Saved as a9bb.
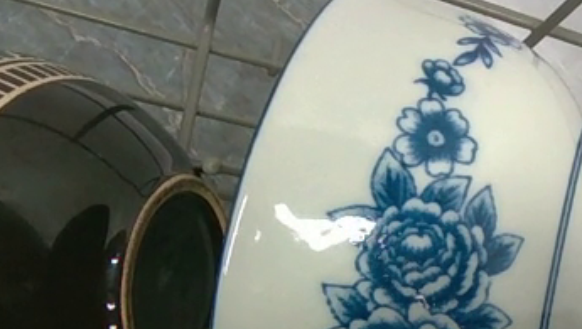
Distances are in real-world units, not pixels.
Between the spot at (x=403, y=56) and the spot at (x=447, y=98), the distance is 1.0cm.
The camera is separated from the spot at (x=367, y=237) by 9.8cm.
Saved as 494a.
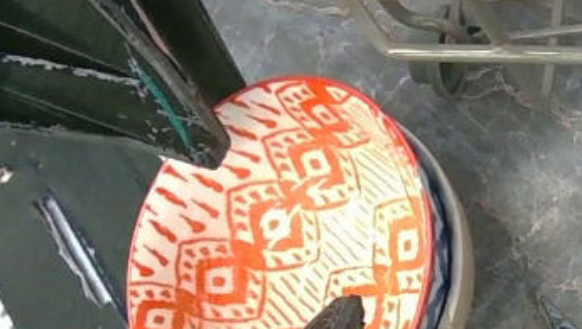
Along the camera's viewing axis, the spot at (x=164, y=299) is 25.6cm out.
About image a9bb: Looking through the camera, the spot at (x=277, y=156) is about 10.2cm away.
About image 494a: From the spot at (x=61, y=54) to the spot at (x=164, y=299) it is 8.6cm.
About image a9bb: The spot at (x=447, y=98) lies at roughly 10.6cm from the camera.
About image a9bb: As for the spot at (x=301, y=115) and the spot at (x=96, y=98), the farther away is the spot at (x=96, y=98).
